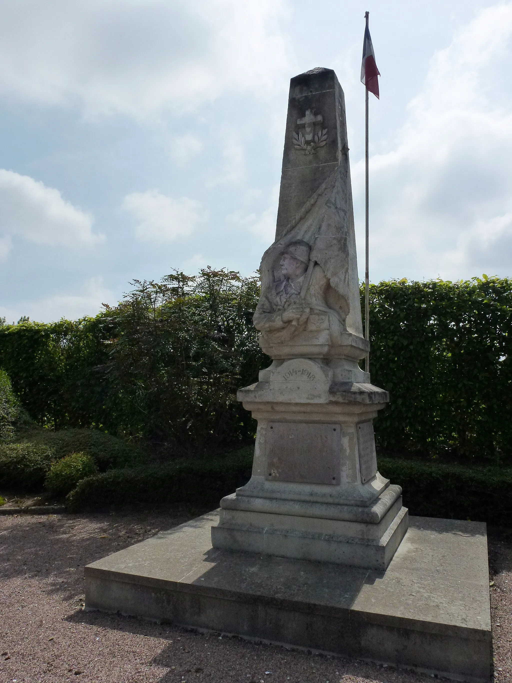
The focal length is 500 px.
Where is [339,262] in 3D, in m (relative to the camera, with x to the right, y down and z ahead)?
(0.70, -0.66, 4.16)

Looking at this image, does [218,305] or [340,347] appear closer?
[340,347]

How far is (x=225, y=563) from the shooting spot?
3701 millimetres

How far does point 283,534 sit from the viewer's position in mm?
3832

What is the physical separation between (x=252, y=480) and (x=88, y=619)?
1571mm

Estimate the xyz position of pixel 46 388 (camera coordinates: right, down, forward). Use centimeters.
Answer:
(-485, 108, 1147)

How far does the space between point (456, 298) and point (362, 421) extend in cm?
378

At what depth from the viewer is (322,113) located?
460cm

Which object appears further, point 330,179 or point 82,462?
point 82,462

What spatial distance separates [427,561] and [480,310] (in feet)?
14.0

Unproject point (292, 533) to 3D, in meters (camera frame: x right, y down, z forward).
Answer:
(0.28, 1.47, 3.81)

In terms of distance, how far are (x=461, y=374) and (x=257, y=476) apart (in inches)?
162

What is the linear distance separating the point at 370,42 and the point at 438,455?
5.61 metres

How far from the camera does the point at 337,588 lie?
10.6 ft

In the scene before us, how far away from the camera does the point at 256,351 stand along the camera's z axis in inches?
313

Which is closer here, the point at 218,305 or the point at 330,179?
the point at 330,179

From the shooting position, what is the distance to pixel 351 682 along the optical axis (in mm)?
2664

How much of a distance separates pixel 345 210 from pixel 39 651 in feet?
13.2

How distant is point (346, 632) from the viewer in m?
2.93

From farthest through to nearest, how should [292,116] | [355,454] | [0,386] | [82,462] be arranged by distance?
[0,386], [82,462], [292,116], [355,454]

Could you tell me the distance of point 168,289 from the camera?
7801 millimetres

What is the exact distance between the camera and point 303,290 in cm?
415

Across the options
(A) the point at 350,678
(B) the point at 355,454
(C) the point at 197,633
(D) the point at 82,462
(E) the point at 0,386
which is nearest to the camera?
(A) the point at 350,678
